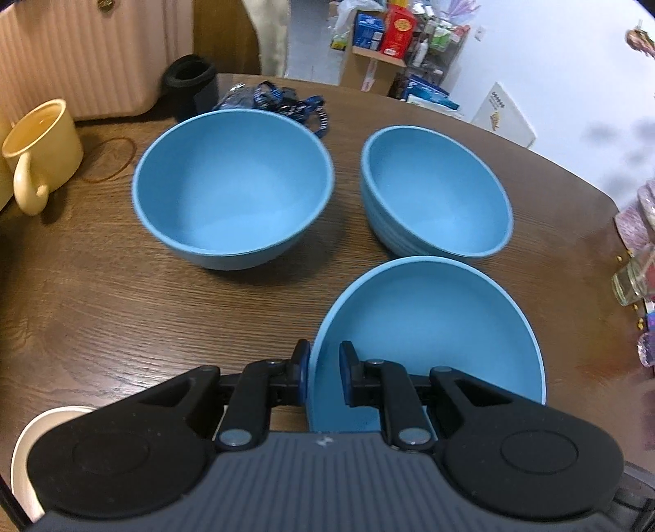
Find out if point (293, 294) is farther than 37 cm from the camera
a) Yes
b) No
b) No
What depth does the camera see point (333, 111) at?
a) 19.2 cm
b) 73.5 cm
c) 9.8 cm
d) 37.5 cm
d) 37.5 cm
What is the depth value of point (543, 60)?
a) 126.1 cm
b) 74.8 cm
b) 74.8 cm
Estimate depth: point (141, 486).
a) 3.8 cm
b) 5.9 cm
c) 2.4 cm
a) 3.8 cm
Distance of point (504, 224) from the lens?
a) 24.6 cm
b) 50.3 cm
a) 24.6 cm
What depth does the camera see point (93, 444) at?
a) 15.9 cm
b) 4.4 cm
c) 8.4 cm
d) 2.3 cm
b) 4.4 cm
